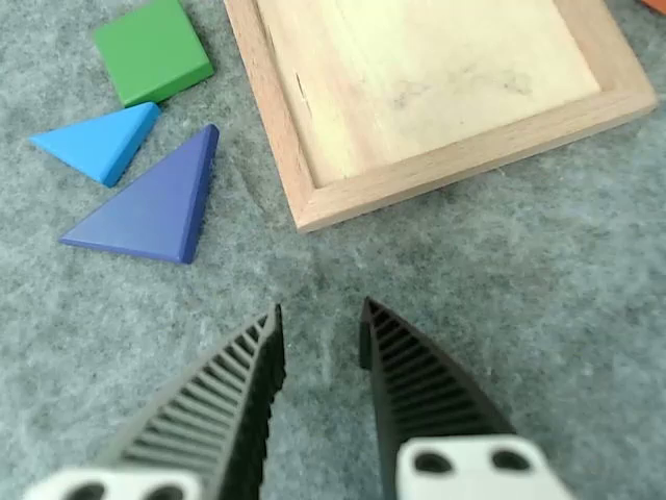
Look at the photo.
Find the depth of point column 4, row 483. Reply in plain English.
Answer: The depth is 15.0 centimeters.
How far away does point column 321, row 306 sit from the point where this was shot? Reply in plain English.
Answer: It's roughly 14.4 centimeters from the lens.
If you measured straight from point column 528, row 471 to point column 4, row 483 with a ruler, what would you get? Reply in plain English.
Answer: I'd say 16.1 centimeters.
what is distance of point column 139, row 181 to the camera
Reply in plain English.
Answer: The camera is 15.3 centimeters from point column 139, row 181.
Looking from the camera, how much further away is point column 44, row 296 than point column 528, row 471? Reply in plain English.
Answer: Approximately 8.6 centimeters.
